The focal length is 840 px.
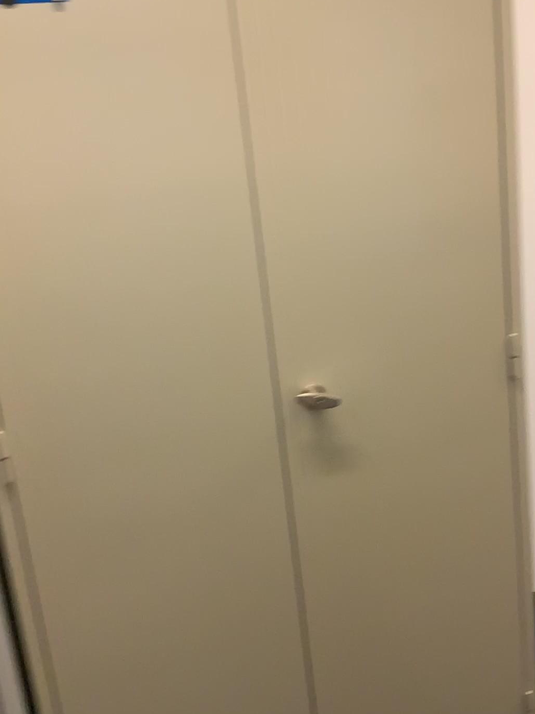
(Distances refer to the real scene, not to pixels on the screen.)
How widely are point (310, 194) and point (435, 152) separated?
0.80ft

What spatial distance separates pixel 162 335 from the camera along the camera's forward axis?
142 centimetres

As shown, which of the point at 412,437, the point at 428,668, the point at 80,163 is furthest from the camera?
the point at 428,668

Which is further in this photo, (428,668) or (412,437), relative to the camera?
(428,668)

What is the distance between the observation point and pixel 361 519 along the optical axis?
63.6 inches

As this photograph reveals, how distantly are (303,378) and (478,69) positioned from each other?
0.63 meters

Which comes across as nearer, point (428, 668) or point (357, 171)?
point (357, 171)

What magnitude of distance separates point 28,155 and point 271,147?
1.28 ft

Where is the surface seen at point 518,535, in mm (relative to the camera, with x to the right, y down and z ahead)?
(515, 366, 1725)

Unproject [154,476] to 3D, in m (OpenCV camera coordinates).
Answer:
(-0.20, 0.21, 1.48)

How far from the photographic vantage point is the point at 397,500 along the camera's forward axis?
1.63 metres

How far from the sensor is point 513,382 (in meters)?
1.63

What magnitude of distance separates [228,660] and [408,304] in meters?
0.75

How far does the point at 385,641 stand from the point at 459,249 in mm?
796

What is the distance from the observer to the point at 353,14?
4.50 feet

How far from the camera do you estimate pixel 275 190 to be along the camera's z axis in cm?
141

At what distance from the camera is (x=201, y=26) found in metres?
1.31

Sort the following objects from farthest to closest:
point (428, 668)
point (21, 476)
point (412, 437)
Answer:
1. point (428, 668)
2. point (412, 437)
3. point (21, 476)

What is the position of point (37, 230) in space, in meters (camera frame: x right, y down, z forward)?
(-0.36, -0.20, 1.32)

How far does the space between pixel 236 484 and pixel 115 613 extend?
1.04 feet

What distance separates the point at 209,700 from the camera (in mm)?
1619

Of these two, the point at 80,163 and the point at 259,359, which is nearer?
the point at 80,163

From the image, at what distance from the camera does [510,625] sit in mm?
1770
